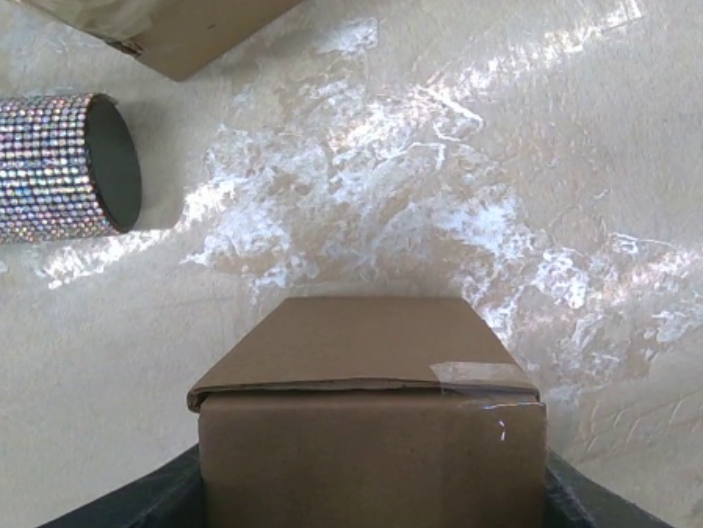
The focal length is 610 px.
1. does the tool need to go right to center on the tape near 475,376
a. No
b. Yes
b
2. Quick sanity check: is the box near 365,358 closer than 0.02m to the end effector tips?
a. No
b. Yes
a
